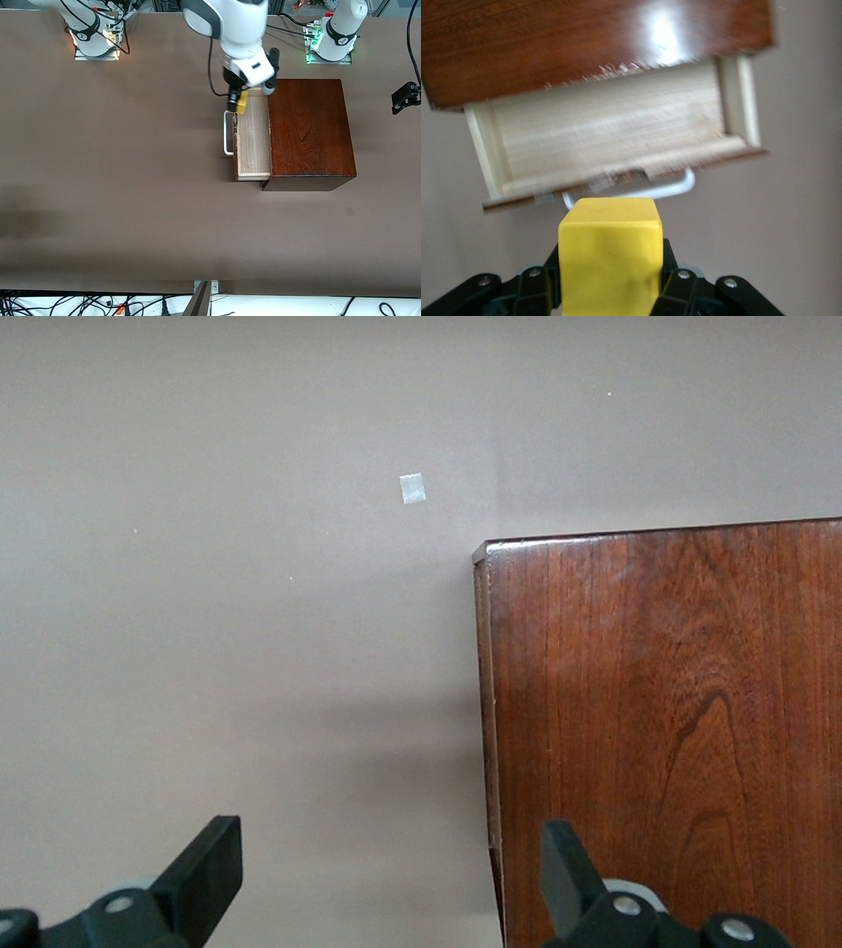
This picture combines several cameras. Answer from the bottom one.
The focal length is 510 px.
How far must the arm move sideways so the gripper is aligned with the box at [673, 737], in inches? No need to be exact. Best guess: 7 inches to the right.
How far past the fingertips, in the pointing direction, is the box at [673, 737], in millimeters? Approx. 191 millimeters.
